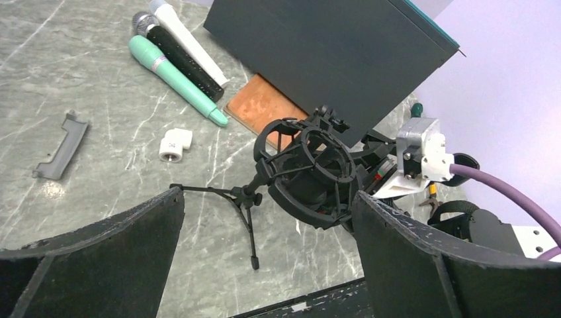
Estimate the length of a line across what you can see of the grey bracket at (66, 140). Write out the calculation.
True size ≈ 10.2 cm
Opposite edges: (45, 177), (78, 120)
Size in pixels = √((78 - 45)² + (177 - 120)²) = 66 px
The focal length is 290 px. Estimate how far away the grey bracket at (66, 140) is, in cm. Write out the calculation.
Distance from the camera = focal length · true size / size in pixels = 290 · 10.2 / 66 = 44.8 cm
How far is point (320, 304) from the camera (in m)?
0.498
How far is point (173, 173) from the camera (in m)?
0.490
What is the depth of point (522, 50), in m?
0.748
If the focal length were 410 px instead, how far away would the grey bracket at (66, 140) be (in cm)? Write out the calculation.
Distance from the camera = focal length · true size / size in pixels = 410 · 10.2 / 66 = 63.4 cm
